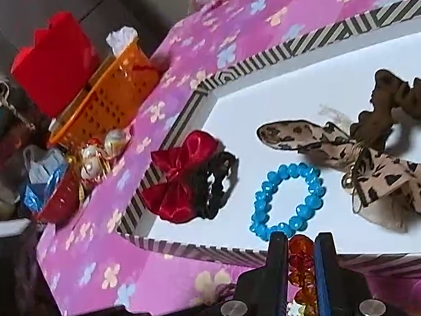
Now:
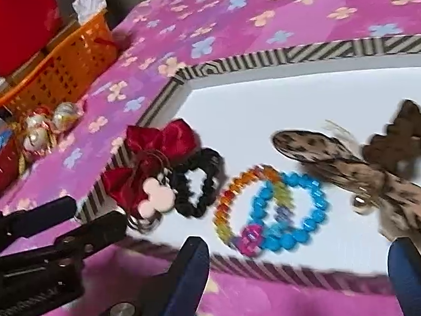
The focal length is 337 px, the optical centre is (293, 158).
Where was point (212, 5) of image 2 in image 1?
[237, 13]
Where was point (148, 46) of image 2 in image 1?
[183, 64]
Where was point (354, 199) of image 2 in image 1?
[344, 180]
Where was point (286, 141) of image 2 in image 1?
[271, 133]
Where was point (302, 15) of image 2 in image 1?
[313, 4]
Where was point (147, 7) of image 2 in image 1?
[181, 27]
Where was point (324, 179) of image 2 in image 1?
[321, 165]
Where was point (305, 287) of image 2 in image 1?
hidden
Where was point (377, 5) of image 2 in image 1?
out of view
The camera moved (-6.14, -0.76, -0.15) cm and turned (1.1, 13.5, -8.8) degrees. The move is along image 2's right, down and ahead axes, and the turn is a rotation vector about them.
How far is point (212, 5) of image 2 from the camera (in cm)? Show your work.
Match in image 1: (237, 13)
Lens distortion: too large to triangulate
Estimated depth ≈ 68.6 cm
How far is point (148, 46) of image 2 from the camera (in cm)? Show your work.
Match in image 1: (183, 64)
Lens distortion: too large to triangulate
Estimated depth ≈ 63.9 cm
